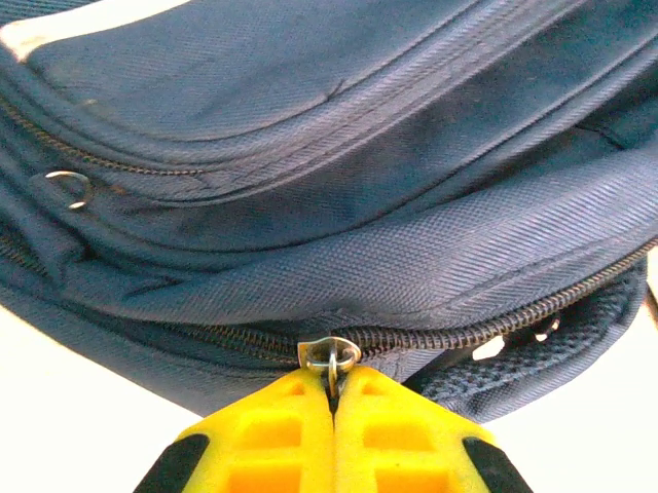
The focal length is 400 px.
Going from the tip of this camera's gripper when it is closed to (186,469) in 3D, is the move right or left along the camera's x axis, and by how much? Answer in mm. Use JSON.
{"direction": "left", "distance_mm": 21}

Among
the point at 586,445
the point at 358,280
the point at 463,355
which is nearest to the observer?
the point at 358,280

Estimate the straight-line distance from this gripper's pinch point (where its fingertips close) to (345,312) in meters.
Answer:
0.021

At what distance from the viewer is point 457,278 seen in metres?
0.102

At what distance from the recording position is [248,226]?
12.1 cm

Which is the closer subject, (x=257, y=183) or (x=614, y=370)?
(x=257, y=183)

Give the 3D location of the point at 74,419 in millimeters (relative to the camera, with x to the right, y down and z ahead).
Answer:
(-99, 68, 154)

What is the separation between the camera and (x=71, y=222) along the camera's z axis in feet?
0.402

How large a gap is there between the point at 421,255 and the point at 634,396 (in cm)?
24.9

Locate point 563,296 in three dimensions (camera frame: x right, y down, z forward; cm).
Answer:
(6.8, 1.5, 11.5)

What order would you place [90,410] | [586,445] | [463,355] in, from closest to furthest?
[463,355], [90,410], [586,445]

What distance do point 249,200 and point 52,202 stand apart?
0.203 feet

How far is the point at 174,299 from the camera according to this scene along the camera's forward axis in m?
0.111

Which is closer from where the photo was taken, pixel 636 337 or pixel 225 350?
pixel 225 350

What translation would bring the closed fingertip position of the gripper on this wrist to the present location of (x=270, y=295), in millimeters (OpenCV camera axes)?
(-16, -21, 11)

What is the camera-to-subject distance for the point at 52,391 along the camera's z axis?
15.3 cm

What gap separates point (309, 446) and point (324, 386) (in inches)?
0.83

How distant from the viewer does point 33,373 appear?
15.2cm

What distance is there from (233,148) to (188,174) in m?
0.016

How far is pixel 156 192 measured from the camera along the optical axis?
119mm

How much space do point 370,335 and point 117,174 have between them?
0.088 metres

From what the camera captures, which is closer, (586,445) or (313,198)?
(313,198)

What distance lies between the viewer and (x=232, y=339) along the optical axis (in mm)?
116

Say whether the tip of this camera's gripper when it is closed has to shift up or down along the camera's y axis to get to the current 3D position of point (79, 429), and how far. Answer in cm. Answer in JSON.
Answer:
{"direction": "down", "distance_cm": 3.7}

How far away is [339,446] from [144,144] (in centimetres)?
9.6

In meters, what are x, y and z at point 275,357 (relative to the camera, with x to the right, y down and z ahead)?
(-0.015, 0.032, 0.114)

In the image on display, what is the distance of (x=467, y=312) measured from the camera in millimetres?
108
